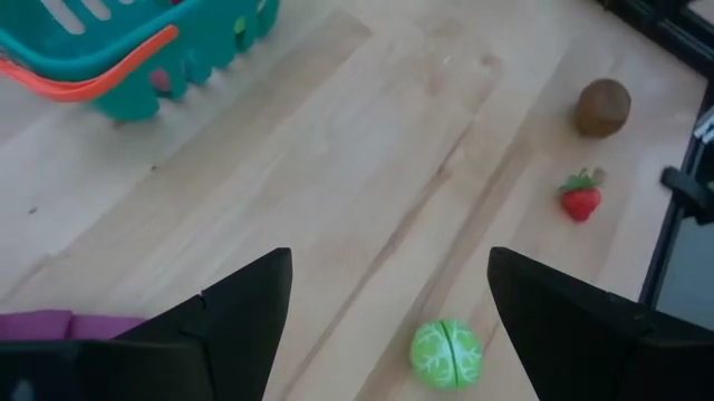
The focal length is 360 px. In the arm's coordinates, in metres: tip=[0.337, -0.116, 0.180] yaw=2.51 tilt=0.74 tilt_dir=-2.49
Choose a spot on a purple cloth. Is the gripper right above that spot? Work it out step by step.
Purple cloth: at (42, 324)
Where the gripper would land: (313, 308)
Error right in the image ≈ -0.168 m
Error up in the image ≈ -0.015 m
Image right, in the arm's axes = (cos(yaw), sin(yaw)) = (cos(2.51), sin(2.51)) = (-0.807, 0.590)
Image up, in the arm's axes = (-sin(yaw), cos(yaw)) = (-0.590, -0.807)
Move = error right × image right + error up × image up = -0.168 × (-0.807, 0.590) + (-0.015) × (-0.590, -0.807) = (0.144, -0.087) m
New position = tip + move = (0.337, -0.116) + (0.144, -0.087) = (0.481, -0.203) m
Length of the move = √(0.144² + (-0.087)²) = 0.168 m
Lined up (within 0.02 m)? 0.168 ≥ 0.02, so no
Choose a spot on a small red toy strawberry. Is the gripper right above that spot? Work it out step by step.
Small red toy strawberry: at (578, 191)
Where the gripper would land: (313, 308)
Error right in the image ≈ 0.248 m
Error up in the image ≈ 0.112 m
Image right, in the arm's axes = (cos(yaw), sin(yaw)) = (cos(2.51), sin(2.51)) = (-0.807, 0.590)
Image up, in the arm's axes = (-sin(yaw), cos(yaw)) = (-0.590, -0.807)
Move = error right × image right + error up × image up = 0.248 × (-0.807, 0.590) + 0.112 × (-0.590, -0.807) = (-0.266, 0.056) m
New position = tip + move = (0.337, -0.116) + (-0.266, 0.056) = (0.071, -0.060) m
Length of the move = √((-0.266)² + 0.056²) = 0.272 m
Lined up (within 0.02 m)? 0.272 ≥ 0.02, so no
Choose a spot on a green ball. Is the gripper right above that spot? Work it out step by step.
Green ball: at (444, 352)
Where the gripper would land: (313, 308)
Error right in the image ≈ 0.087 m
Error up in the image ≈ -0.031 m
Image right, in the arm's axes = (cos(yaw), sin(yaw)) = (cos(2.51), sin(2.51)) = (-0.807, 0.590)
Image up, in the arm's axes = (-sin(yaw), cos(yaw)) = (-0.590, -0.807)
Move = error right × image right + error up × image up = 0.087 × (-0.807, 0.590) + (-0.031) × (-0.590, -0.807) = (-0.052, 0.076) m
New position = tip + move = (0.337, -0.116) + (-0.052, 0.076) = (0.285, -0.040) m
Length of the move = √((-0.052)² + 0.076²) = 0.092 m
Lined up (within 0.02 m)? 0.092 ≥ 0.02, so no
